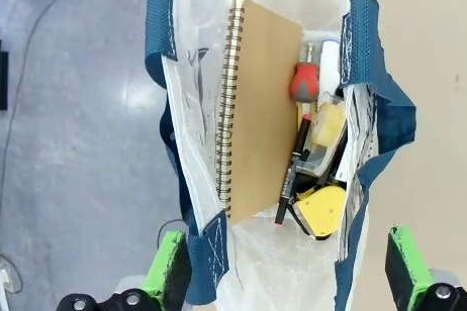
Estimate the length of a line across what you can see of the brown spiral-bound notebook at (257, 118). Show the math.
True size ≈ 21.0 cm
Edges: (248, 217), (267, 9)
Apparent size = sqrt((267 - 248)^2 + (217 - 9)^2) = 209 px
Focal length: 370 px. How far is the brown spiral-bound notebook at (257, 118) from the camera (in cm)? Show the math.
Depth = focal length * true size / apparent size = 370 * 21.0 / 209 = 37.2 cm
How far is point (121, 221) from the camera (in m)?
1.338
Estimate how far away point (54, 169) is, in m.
1.348
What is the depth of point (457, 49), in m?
0.428
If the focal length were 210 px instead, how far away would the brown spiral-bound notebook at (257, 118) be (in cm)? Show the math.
Depth = focal length * true size / apparent size = 210 * 21.0 / 209 = 21.1 cm
